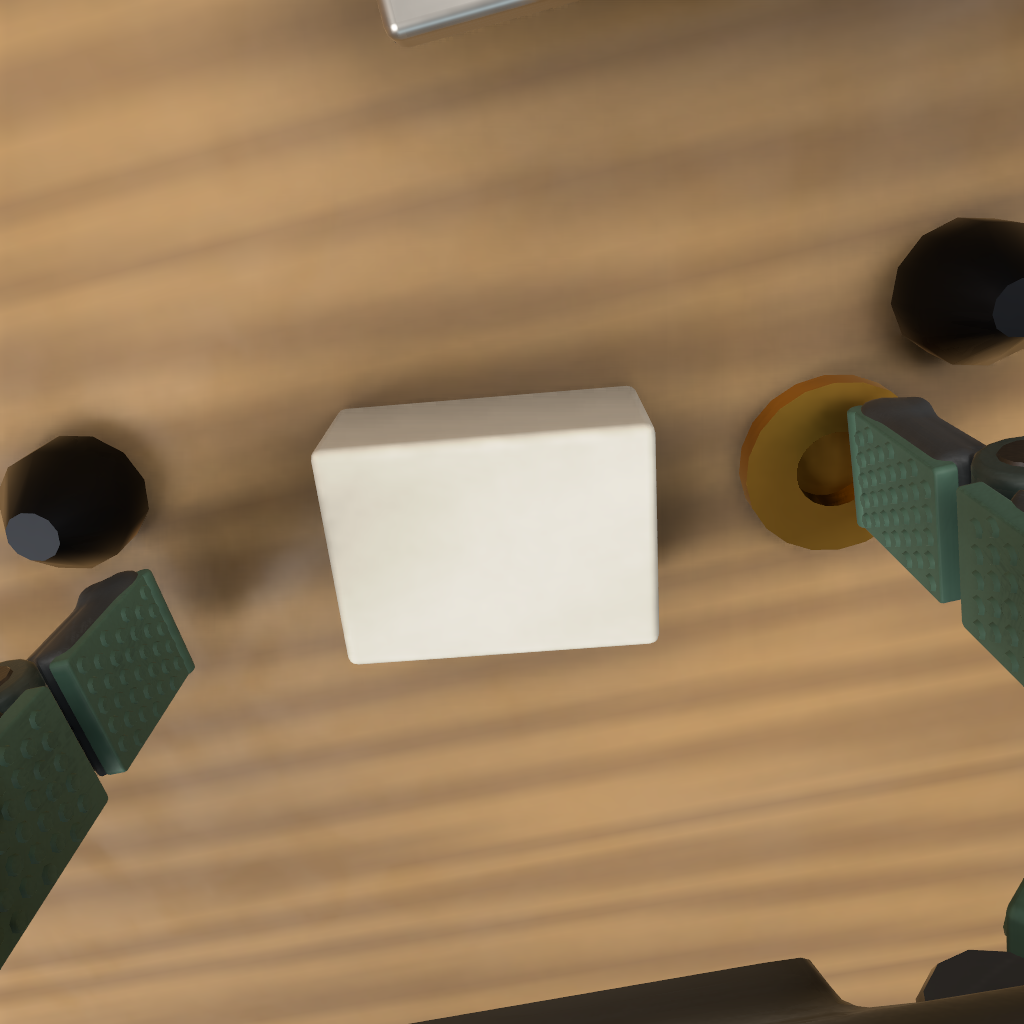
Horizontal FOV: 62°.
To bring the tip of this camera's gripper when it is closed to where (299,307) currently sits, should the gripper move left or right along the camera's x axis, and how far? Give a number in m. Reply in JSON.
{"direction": "left", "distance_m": 0.039}

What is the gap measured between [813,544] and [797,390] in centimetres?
3.3

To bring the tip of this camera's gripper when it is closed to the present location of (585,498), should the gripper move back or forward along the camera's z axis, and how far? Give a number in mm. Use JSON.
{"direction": "back", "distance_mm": 20}

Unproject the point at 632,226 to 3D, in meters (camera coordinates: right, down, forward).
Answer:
(0.022, -0.053, 0.159)

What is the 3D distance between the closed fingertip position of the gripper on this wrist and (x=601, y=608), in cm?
2.5

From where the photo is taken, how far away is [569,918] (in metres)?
0.23

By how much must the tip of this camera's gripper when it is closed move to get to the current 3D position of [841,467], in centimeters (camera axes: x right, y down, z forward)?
(7.1, -1.6, 0.7)

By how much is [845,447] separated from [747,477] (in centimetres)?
2.2

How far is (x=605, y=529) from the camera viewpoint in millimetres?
153

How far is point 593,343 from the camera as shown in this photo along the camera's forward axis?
167 millimetres

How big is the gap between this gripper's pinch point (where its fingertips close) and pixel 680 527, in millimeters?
41

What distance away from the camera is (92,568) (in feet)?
0.61

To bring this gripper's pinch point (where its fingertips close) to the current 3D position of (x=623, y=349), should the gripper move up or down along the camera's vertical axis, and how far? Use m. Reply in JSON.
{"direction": "up", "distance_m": 0.038}

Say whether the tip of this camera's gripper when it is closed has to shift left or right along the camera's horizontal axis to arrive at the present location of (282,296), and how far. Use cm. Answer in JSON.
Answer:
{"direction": "left", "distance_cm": 4.2}

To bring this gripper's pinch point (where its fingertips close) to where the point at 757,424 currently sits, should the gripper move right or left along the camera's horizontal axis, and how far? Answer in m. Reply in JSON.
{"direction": "right", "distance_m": 0.051}

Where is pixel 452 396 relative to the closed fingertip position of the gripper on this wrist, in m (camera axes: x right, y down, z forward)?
(-0.010, -0.030, 0.002)

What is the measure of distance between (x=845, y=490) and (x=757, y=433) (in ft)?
0.08

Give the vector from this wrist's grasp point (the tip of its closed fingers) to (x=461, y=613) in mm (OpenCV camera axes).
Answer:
(-7, 12, -11)

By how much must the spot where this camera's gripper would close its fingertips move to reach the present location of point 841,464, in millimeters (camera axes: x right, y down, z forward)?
(71, -16, 7)

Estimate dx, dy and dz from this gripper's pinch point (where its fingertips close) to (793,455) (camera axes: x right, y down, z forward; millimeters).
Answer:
(58, -18, 0)
